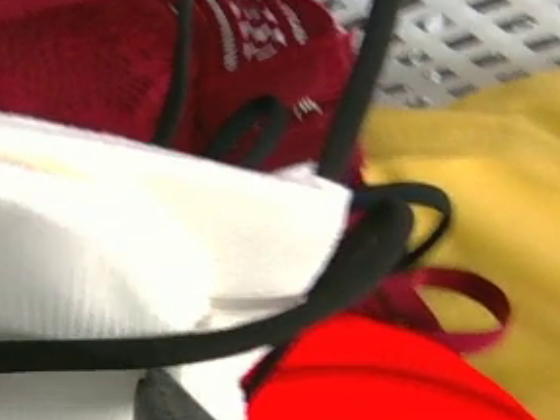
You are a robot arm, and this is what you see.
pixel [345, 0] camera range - 0.200m.
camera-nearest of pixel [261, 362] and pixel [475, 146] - Pixel [261, 362].
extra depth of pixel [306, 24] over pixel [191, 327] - 0.048m.
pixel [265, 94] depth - 0.179m.
